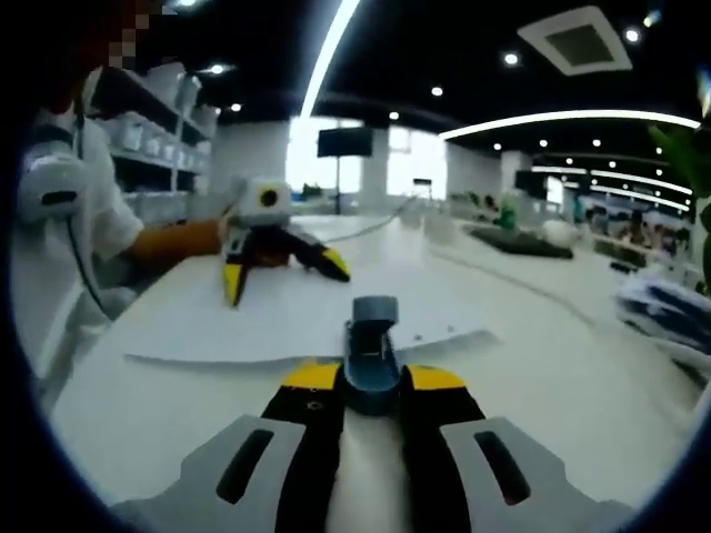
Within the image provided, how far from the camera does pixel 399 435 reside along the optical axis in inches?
3.40

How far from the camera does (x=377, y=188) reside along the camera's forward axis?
14.973 feet

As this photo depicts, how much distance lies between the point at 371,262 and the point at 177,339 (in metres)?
0.29

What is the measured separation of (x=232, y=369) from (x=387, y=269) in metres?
0.25

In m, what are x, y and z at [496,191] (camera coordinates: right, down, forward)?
(3.229, -1.723, 5.182)

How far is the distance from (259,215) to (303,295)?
0.12m

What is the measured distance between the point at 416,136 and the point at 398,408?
17.673ft

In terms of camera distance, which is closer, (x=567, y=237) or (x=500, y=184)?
(x=567, y=237)

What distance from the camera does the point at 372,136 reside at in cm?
211.7

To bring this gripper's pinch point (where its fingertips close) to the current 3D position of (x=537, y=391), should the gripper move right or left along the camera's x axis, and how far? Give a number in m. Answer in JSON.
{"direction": "right", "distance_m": 0.092}

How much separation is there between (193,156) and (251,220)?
10.699 feet

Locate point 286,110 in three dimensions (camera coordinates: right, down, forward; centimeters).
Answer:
(-157.8, -287.0, 368.9)

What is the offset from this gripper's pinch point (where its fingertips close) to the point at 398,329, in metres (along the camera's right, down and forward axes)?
(0.013, 0.001, 0.056)

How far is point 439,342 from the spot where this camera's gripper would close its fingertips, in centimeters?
5.6

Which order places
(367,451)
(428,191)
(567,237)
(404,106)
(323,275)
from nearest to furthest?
(367,451)
(323,275)
(567,237)
(428,191)
(404,106)

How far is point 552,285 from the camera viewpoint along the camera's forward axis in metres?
0.28

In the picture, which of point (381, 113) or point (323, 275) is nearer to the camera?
point (323, 275)

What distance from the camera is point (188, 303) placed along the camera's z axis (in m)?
0.19

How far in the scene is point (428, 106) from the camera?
374.8 centimetres

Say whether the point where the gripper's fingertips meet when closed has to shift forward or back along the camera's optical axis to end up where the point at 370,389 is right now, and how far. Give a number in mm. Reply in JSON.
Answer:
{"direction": "back", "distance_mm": 35}

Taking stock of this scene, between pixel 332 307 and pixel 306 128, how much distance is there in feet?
15.22

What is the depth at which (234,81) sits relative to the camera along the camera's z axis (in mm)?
2456

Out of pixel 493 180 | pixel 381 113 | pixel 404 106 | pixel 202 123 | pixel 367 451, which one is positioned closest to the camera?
pixel 367 451

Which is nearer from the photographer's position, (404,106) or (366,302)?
(366,302)

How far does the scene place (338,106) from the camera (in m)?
3.96

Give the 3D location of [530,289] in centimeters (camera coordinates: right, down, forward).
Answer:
(22.3, 4.1, 26.8)

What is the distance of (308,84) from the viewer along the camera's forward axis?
2.95 meters
